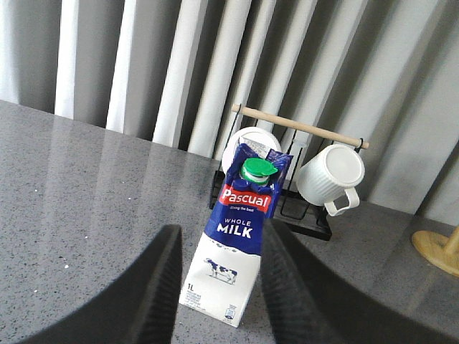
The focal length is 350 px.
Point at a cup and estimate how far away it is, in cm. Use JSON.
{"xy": [332, 175], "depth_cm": 55.9}
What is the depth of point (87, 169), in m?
0.623
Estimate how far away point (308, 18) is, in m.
0.666
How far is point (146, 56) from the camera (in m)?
0.732
